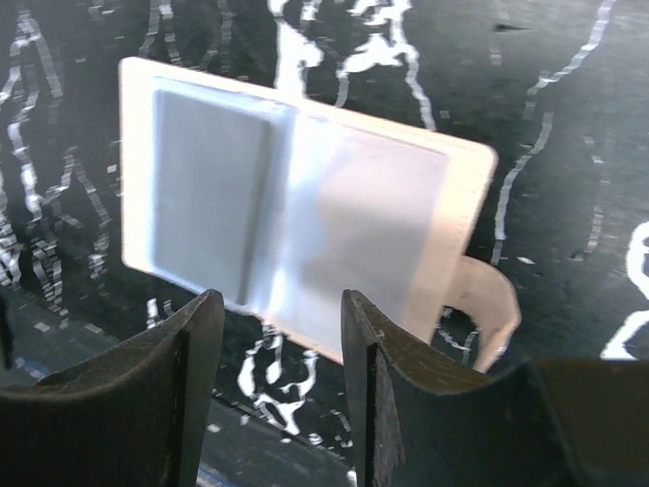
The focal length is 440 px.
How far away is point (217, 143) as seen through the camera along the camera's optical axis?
0.177m

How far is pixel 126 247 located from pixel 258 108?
11.3 centimetres

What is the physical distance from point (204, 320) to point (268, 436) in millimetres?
154

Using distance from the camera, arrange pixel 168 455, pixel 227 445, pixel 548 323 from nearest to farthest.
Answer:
pixel 168 455, pixel 548 323, pixel 227 445

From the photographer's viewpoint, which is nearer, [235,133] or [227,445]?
[235,133]

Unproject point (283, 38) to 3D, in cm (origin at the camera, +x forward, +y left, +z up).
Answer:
(16.5, 1.6, 7.7)

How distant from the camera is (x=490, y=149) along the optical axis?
0.143 meters

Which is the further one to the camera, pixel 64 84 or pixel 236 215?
pixel 64 84

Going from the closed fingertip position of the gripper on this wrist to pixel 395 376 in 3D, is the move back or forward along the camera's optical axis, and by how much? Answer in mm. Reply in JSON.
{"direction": "back", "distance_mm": 75}

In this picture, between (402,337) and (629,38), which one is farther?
(629,38)

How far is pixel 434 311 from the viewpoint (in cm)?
16.9

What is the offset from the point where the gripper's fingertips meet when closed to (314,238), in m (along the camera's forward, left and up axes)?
(0.030, -0.011, 0.021)

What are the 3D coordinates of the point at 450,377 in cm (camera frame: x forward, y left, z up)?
(7.3, -2.1, -2.2)

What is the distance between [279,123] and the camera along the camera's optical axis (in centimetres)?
16.6

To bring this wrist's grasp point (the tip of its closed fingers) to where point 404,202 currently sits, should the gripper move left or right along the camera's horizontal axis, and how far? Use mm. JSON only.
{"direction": "right", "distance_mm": 44}

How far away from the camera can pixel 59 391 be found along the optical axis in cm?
6.0

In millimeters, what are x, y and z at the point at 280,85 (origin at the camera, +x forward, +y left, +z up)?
(171, 17, 62)

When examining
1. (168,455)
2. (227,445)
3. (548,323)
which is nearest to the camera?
(168,455)

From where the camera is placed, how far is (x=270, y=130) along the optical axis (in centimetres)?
16.7

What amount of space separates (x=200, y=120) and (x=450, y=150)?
0.098 m

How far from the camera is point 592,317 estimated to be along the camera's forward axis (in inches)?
6.14

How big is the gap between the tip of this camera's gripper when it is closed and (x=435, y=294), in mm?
60

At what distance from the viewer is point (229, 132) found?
173mm

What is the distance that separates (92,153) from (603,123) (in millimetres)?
223

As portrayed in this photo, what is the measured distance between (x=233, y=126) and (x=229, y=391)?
0.149 m

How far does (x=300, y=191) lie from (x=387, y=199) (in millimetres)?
35

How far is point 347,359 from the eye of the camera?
0.428 ft
